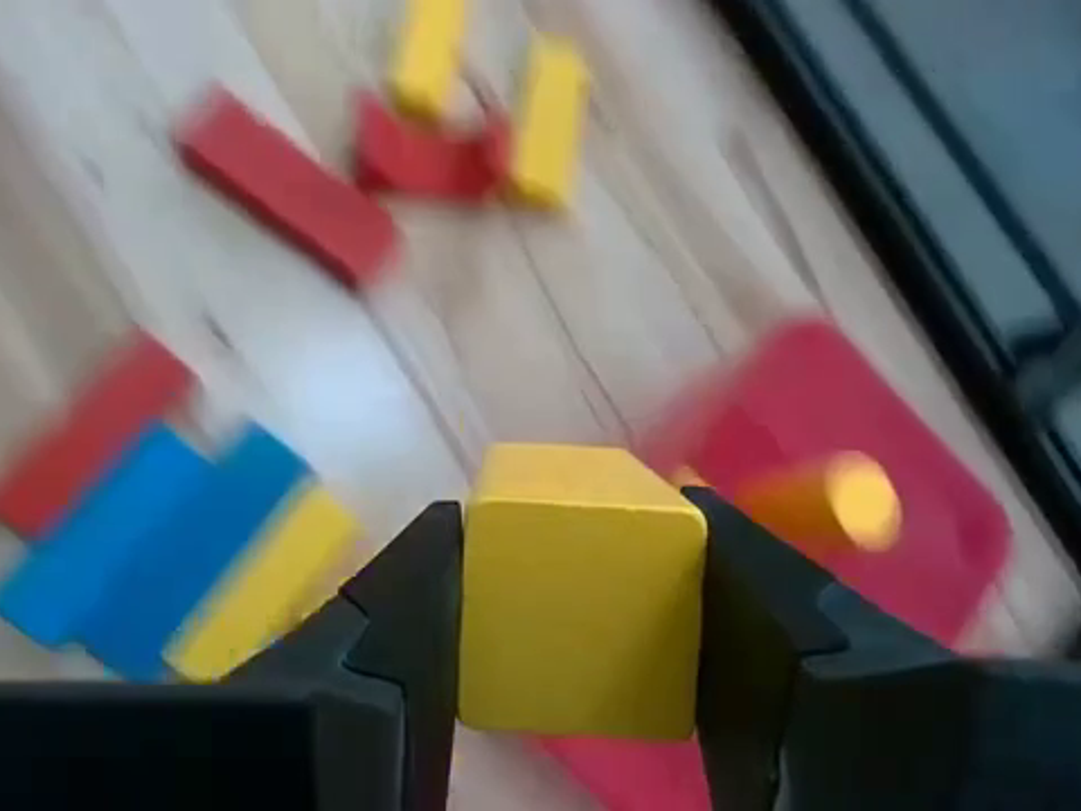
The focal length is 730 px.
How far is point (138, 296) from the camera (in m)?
0.272
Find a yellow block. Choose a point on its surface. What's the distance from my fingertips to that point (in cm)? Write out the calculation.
Where the fingertips would meet: at (546, 532), depth: about 10.9 cm
Yellow block: at (829, 501), depth: about 26.2 cm
Forward = object depth - fingertip depth = 26.2 - 10.9 = 15.3 cm
Right of the fingertips: about 11.7 cm
Down from the fingertips: about 1.5 cm
Distance = sqrt(forward^2 + right^2 + down^2) = sqrt(15.3^2 + 11.7^2 + 1.5^2) = 19.3 cm
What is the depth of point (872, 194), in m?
0.366
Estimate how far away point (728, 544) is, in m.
0.085
